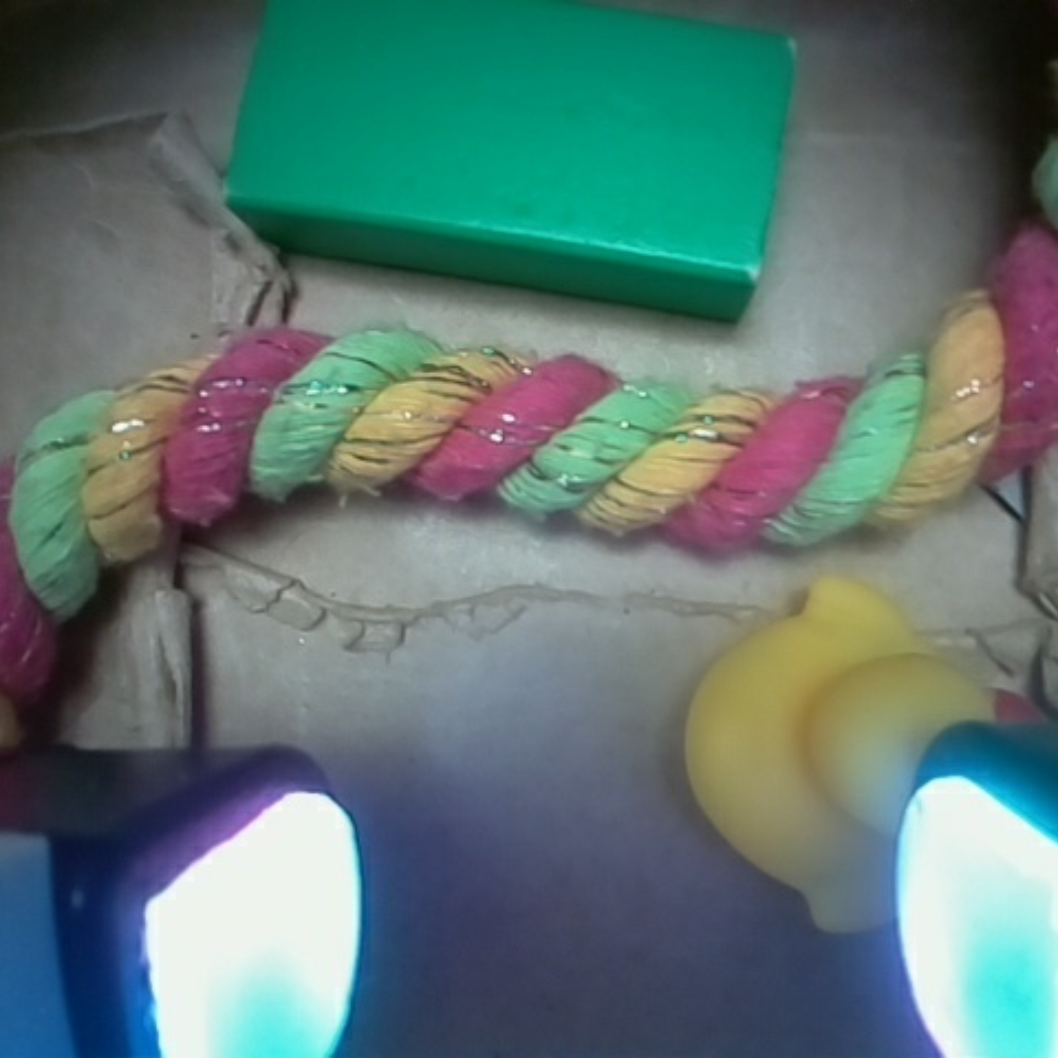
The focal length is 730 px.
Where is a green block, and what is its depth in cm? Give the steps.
Location: (549, 144)
Edges: (244, 96), (774, 180)
Size in the image = sqrt((774 - 244)^2 + (180 - 96)^2) = 537 px
True size: about 6.1 cm
Depth = focal length * true size / size in the image = 730 * 6.1 / 537 = 8.3 cm
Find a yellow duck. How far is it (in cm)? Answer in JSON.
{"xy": [799, 792], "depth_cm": 7.6}
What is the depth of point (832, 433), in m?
0.075
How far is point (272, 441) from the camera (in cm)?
7.4
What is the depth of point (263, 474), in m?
0.077
